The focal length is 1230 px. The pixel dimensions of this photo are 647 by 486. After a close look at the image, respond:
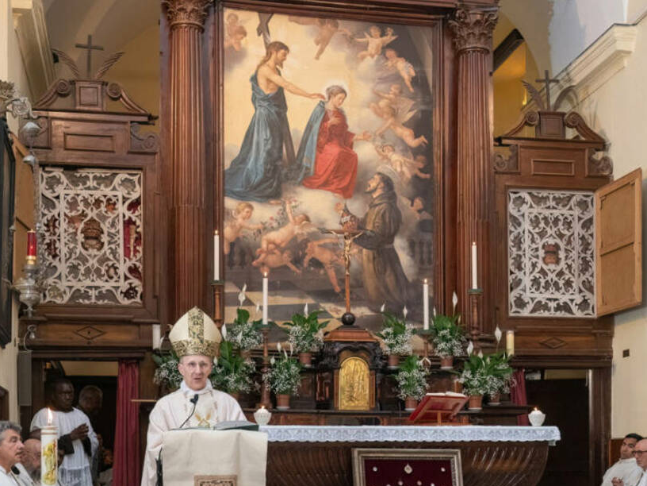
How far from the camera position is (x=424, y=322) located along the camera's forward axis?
11.5m

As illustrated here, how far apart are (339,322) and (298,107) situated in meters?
2.26

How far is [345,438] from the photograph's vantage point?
8114 millimetres

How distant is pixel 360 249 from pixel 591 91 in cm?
337

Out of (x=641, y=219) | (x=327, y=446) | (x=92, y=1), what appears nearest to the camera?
(x=327, y=446)

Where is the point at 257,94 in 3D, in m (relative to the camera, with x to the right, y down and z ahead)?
(-0.67, -1.51, 12.61)

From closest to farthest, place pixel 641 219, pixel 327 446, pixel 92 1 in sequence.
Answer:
pixel 327 446
pixel 641 219
pixel 92 1

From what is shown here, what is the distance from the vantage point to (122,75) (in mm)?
18056

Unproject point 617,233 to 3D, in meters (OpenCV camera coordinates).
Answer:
(2.97, -0.09, 12.45)

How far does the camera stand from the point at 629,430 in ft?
40.7

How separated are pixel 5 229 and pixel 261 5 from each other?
4.42 meters

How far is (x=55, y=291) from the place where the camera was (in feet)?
38.6

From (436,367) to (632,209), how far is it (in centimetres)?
248

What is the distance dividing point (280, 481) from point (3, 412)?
10.2 feet

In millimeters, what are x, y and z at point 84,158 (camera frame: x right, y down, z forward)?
(-2331, -823, 12093)

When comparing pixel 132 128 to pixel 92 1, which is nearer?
pixel 132 128

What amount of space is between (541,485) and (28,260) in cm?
774

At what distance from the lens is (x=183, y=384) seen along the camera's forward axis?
852 cm

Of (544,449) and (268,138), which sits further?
(268,138)

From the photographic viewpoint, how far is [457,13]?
1288cm

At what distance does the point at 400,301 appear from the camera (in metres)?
12.5

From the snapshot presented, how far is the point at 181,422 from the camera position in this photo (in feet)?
27.5

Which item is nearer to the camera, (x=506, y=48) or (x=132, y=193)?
(x=132, y=193)
